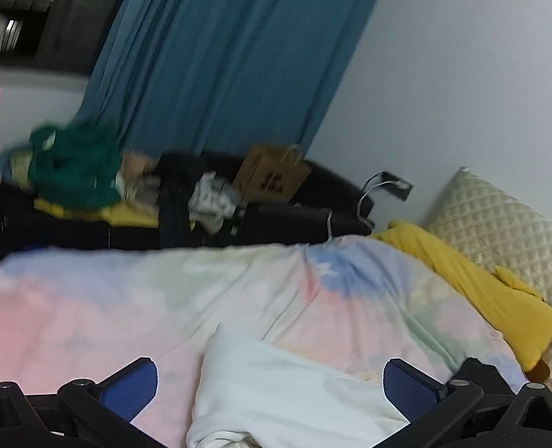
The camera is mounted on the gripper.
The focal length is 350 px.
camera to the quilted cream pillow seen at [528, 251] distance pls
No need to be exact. Looks like 1.1 metres.
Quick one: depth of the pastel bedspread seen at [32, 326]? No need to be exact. About 0.4 metres from the camera.
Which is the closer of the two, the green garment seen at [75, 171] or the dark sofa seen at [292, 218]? It's the green garment.
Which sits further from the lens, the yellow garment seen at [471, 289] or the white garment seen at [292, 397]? My answer is the yellow garment.
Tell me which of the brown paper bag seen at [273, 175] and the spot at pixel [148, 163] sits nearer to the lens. I'd say the spot at pixel [148, 163].
